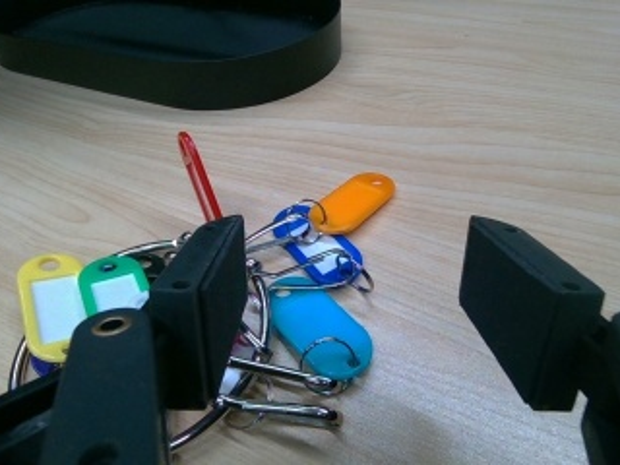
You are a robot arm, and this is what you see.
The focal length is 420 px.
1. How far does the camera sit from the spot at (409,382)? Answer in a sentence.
The spot at (409,382) sits 0.131 m from the camera.
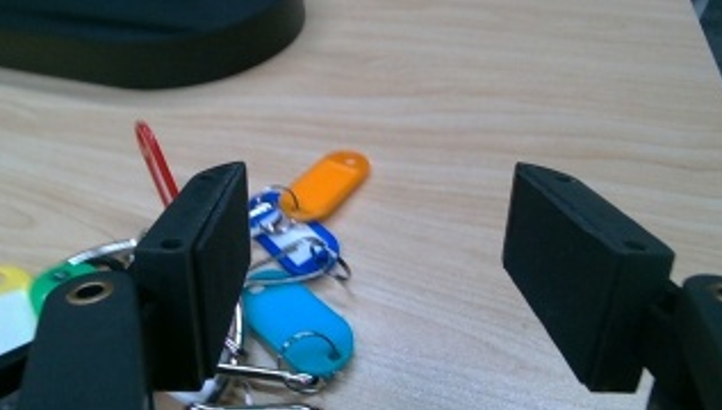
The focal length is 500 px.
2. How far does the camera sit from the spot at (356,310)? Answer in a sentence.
The spot at (356,310) sits 0.167 m from the camera.
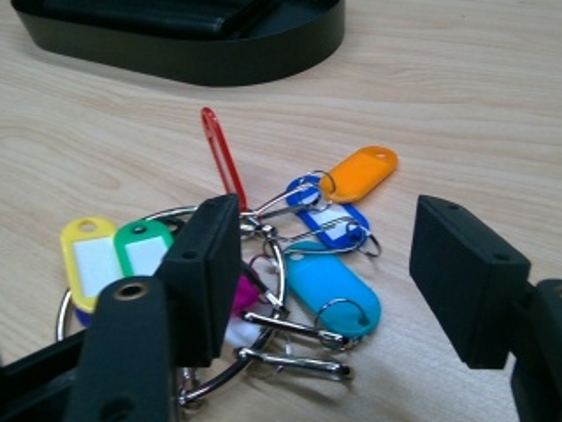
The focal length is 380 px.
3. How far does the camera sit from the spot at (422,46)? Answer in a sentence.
The spot at (422,46) sits 0.263 m from the camera.
